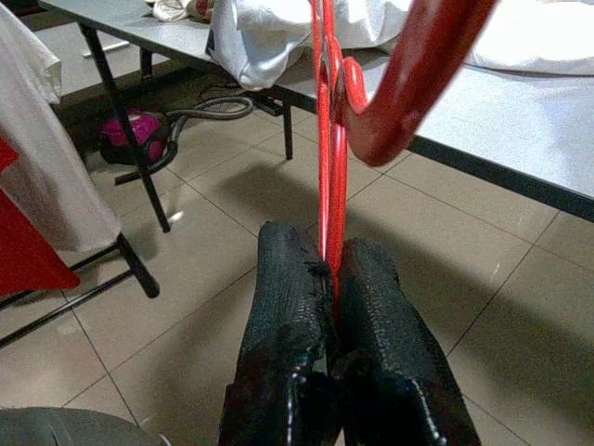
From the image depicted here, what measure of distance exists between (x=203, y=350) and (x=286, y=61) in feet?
2.502

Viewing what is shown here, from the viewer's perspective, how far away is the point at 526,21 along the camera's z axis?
1.166ft

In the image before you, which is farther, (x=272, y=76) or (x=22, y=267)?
(x=22, y=267)

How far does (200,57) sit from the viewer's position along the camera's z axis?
463 mm

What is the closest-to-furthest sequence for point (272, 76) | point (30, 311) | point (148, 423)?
1. point (272, 76)
2. point (148, 423)
3. point (30, 311)

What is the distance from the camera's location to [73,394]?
0.871 meters

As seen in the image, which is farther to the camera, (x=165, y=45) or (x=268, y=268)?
(x=165, y=45)

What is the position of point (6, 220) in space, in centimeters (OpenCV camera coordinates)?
(-62.6, 0.2, 80.4)

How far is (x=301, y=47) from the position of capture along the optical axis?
1.107ft

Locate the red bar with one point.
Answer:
(325, 139)

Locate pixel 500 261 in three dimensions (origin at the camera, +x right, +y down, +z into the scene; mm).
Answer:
(560, 114, 1018)

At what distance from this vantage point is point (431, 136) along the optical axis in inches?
11.28

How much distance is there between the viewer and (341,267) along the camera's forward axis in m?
0.083

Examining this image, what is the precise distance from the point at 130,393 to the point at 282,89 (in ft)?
2.640

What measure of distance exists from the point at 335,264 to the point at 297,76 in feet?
1.098

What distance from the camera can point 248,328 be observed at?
0.064 meters

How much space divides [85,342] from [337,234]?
1.094 metres

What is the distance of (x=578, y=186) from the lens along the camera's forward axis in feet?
0.791
